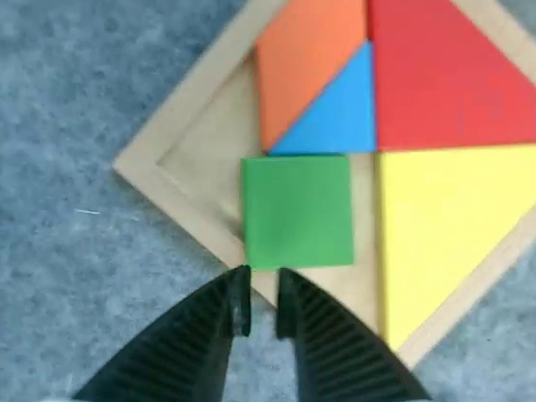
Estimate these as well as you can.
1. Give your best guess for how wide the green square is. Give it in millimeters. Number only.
35
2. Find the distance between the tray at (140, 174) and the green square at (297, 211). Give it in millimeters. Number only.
52
